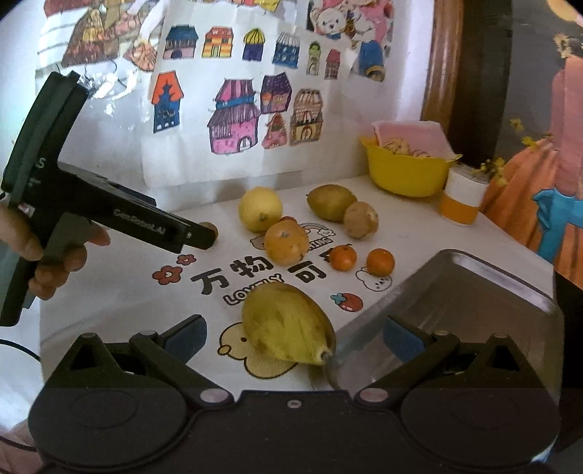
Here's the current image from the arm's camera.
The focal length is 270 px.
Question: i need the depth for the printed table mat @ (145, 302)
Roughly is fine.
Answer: Maybe 0.22 m.

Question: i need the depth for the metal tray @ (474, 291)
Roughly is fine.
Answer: Maybe 0.28 m.

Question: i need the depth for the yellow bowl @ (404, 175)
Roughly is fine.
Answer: Maybe 0.47 m.

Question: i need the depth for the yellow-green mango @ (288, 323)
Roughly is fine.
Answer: Maybe 0.16 m.

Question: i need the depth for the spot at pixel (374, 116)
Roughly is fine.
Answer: Maybe 0.56 m.

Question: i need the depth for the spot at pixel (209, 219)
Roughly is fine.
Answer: Maybe 0.36 m.

